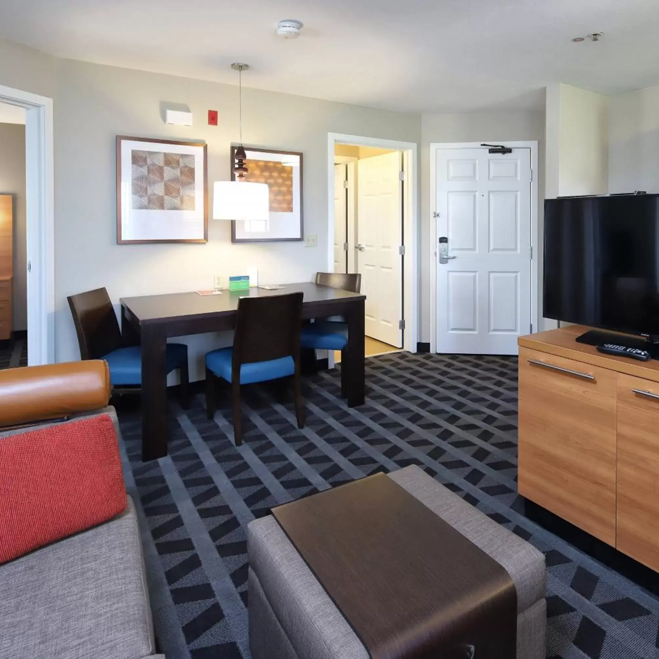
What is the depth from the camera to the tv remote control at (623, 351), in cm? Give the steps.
Edge pixels: (596, 346), (650, 357)
Real span across the line of sight ≈ 19.7 cm
Apparent span = √((650 - 596)² + (357 - 346)²) = 55 px
Focal length ≈ 540 px
Distance from the camera = focal length × real span / apparent span = 540 × 19.7 / 55 = 193.4 cm
